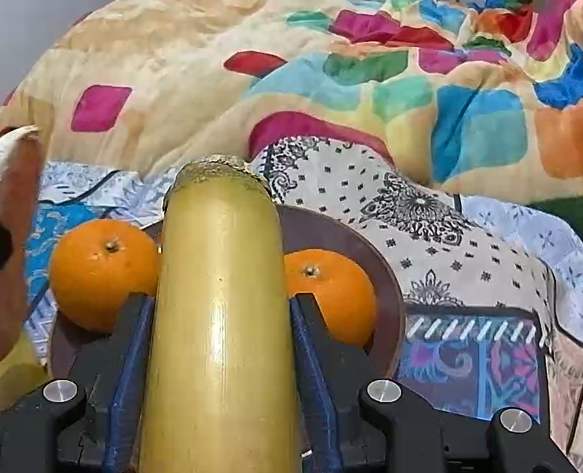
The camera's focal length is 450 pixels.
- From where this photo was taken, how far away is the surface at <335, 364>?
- 0.091 metres
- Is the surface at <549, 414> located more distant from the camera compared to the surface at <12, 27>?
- nope
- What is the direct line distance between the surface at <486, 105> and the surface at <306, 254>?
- 0.390 metres
